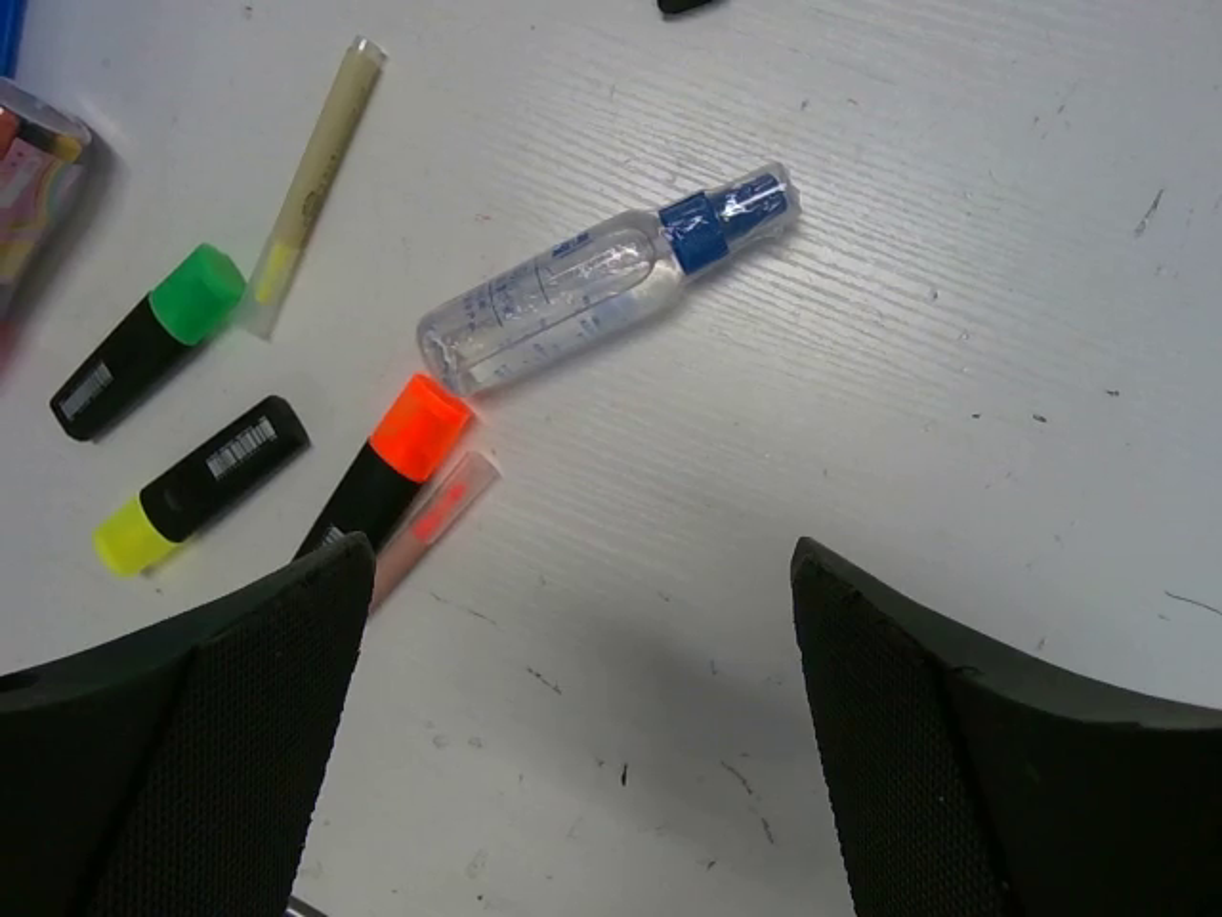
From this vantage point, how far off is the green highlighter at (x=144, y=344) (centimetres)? It's about 29.7 centimetres away.
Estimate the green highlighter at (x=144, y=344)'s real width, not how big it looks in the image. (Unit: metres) That'd be about 0.026 metres.
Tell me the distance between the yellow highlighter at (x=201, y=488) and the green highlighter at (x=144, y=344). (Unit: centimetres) Around 6.2 centimetres, point to point.
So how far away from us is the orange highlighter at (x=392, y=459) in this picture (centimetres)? Close to 27.5 centimetres.
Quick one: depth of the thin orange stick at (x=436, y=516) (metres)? Looks like 0.284 metres.
